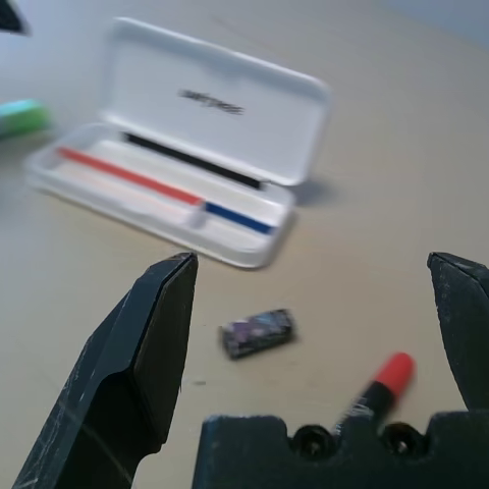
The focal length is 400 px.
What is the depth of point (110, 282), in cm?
25.3
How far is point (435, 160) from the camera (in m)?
0.454
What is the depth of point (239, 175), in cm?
35.4
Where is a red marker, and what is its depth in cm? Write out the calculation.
Location: (376, 401)
Opposite edges: (371, 382), (395, 401)
Size in the image = √((395 - 371)² + (401 - 382)²) = 31 px
True size ≈ 1.6 cm
Distance from the camera = focal length × true size / size in the image = 400 × 1.6 / 31 = 20.6 cm
